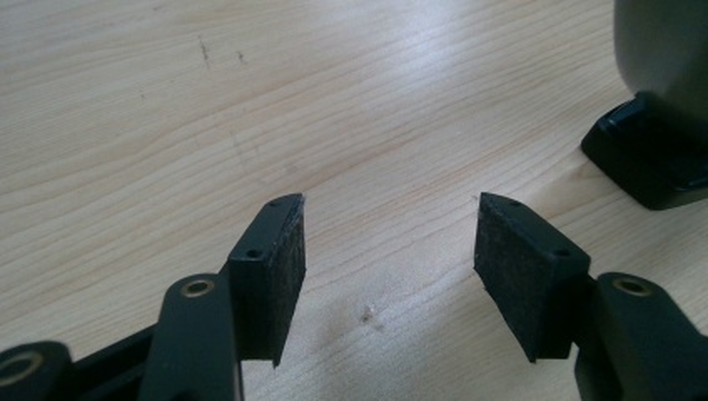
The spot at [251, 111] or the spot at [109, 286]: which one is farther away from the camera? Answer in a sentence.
It's the spot at [251, 111].
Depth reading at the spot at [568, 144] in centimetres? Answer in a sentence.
I'd say 17.6cm.
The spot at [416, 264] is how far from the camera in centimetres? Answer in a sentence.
The depth is 14.9cm.
